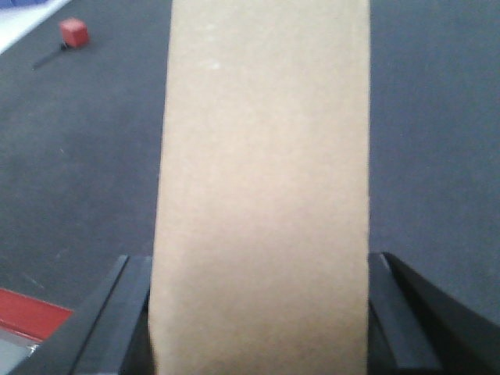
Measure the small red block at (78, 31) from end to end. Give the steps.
Real span ≈ 4.7 cm
Edges: (63, 35), (87, 29)
Span in pixels = √((87 - 63)² + (35 - 29)²) = 25 px
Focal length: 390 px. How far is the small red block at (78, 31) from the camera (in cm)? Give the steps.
Distance = focal length × real span / span in pixels = 390 × 4.7 / 25 = 73.3 cm
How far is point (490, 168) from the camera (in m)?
0.434
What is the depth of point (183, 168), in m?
0.082
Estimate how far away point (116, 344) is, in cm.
7.1
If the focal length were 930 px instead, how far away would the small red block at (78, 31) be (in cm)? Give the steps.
Distance = focal length × real span / span in pixels = 930 × 4.7 / 25 = 174.8 cm
